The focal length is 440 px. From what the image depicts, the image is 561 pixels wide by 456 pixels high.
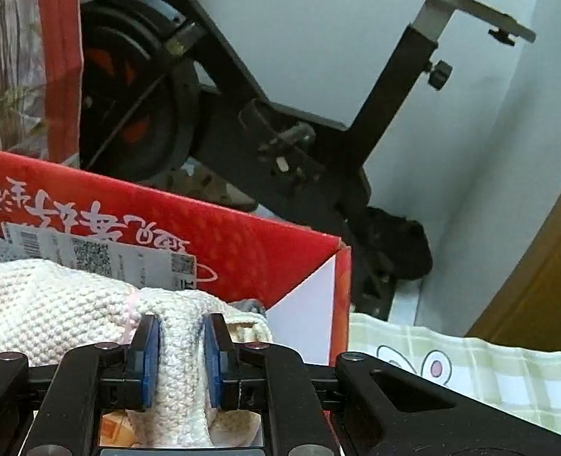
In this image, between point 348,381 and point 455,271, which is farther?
point 455,271

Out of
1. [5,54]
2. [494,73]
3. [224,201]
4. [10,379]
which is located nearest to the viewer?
[10,379]

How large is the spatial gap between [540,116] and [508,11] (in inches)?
12.70

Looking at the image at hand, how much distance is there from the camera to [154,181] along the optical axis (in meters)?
1.07

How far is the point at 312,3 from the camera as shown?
97.2 cm

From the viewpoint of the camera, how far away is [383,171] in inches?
45.81

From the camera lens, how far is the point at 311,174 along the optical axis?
69.3 centimetres

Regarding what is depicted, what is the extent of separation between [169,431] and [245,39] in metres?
1.09

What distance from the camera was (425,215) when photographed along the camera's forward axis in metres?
1.19

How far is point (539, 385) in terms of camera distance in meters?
0.35

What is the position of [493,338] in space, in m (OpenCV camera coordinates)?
(0.307, 0.151, 0.565)

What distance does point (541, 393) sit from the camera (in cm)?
34.1

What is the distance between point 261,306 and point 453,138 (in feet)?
3.14

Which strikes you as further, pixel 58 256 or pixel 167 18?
pixel 167 18

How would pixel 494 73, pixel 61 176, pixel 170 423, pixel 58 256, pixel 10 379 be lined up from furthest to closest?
1. pixel 494 73
2. pixel 58 256
3. pixel 61 176
4. pixel 170 423
5. pixel 10 379

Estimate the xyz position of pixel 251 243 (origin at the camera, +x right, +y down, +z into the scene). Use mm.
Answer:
(-15, 8, 228)

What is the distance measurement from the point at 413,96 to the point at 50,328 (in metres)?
1.04

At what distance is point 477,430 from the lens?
0.209 ft

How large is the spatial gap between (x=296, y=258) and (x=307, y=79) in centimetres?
93.5

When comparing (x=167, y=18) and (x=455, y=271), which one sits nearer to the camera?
(x=167, y=18)

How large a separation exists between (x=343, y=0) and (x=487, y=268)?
0.67 m

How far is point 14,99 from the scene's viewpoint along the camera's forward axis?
0.68 metres

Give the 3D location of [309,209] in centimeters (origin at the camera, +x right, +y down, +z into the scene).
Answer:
(6.4, -4.0, 96.9)
